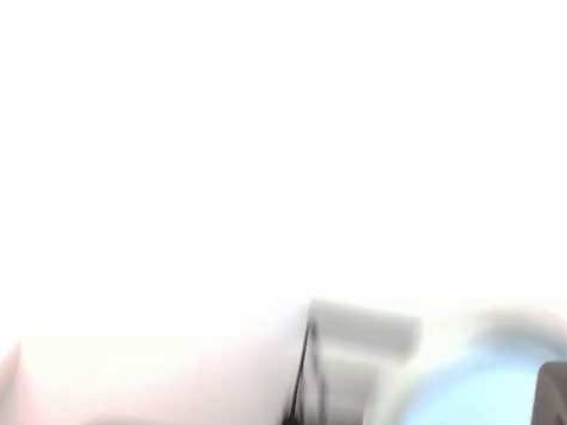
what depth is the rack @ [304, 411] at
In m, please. 0.710 m from the camera.
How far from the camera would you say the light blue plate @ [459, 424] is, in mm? Roughly 519 mm from the viewpoint.
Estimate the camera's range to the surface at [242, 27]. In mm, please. It's about 594 mm away.
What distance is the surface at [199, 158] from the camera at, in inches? Around 24.9 in.
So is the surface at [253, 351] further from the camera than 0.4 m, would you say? yes
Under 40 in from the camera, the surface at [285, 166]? yes
